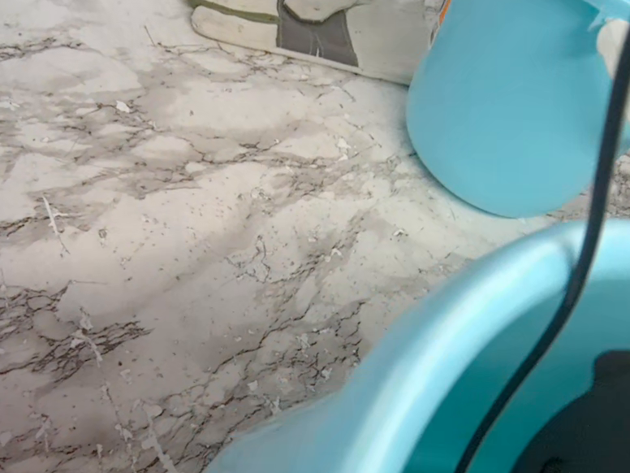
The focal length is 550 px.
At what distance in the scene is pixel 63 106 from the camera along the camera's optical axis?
1.340 feet

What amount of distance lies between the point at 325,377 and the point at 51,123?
10.11 inches

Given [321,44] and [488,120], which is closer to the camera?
[488,120]

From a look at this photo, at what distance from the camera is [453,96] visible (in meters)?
0.441

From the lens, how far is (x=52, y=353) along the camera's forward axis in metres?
0.292

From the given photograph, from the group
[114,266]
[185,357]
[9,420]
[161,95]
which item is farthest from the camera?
[161,95]

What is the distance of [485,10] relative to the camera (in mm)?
402

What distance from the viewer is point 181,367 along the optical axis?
0.312 metres

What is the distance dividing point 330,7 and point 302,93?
0.128m

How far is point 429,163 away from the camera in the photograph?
475 mm

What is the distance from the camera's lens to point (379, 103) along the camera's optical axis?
1.738 ft

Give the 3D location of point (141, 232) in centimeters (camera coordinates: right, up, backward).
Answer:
(-11.7, 0.0, -36.2)

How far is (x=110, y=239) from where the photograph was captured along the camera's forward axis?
0.351m

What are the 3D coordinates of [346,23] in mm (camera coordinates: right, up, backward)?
(27, 188, -585)

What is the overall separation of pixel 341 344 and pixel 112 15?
1.085 ft

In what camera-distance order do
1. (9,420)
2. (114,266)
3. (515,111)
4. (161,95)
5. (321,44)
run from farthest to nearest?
(321,44)
(161,95)
(515,111)
(114,266)
(9,420)

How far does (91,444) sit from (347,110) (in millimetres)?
346

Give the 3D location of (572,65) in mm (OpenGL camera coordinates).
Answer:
(156, 93, -375)

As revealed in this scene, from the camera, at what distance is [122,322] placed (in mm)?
318

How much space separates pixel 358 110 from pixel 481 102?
122 mm

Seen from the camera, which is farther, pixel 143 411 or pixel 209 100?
pixel 209 100

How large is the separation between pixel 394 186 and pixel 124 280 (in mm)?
235

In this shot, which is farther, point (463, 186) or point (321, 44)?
point (321, 44)
